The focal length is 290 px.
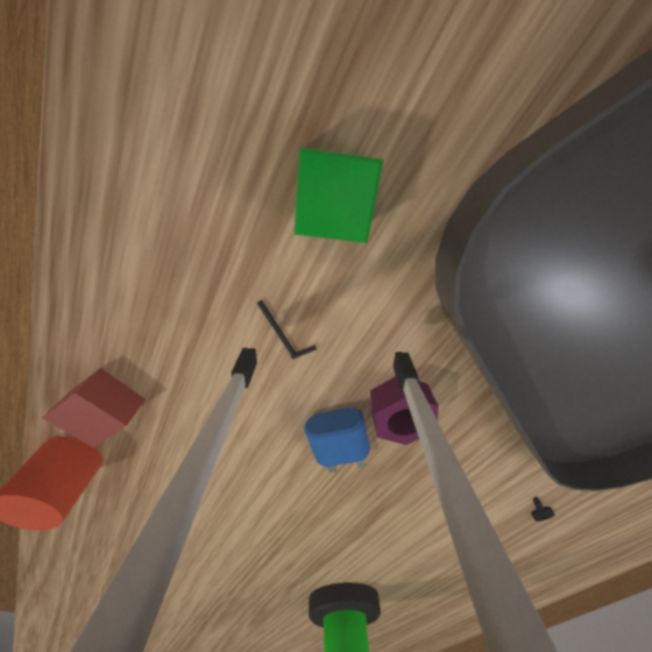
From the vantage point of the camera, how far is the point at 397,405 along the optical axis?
0.174 meters

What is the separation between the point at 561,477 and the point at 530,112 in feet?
0.804

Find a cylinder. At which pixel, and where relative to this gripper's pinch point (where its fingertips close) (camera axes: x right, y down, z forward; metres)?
(49, 483), offset (-0.175, 0.084, 0.034)

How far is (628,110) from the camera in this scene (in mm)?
118

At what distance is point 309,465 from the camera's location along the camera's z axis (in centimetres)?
23.4

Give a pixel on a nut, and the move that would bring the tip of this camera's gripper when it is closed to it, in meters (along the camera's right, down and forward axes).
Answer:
[401, 420], offset (0.052, 0.048, 0.048)

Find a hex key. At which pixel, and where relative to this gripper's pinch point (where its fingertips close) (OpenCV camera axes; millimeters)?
(282, 334), offset (-25, -11, 17)

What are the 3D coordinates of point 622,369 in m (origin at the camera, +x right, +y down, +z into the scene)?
(0.192, 0.028, 0.188)

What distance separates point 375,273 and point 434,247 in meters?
0.032

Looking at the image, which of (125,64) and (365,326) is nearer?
(125,64)

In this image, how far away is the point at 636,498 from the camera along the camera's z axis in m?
0.275

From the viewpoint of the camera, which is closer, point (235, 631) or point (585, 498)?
point (585, 498)

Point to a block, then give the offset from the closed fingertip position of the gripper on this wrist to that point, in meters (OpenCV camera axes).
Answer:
(335, 195), offset (0.004, -0.064, -0.044)

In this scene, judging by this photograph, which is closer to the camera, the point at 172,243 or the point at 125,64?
the point at 125,64

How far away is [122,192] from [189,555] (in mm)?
353

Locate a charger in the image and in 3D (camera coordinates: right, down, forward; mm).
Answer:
(338, 438), at (8, 72, 186)

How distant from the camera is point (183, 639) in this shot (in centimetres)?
44.2

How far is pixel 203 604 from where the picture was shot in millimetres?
374

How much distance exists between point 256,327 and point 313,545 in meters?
0.265

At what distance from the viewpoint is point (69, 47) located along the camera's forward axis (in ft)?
0.347

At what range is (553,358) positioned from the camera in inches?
7.15

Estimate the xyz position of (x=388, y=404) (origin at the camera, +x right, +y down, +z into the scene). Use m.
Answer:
(0.038, 0.047, 0.176)
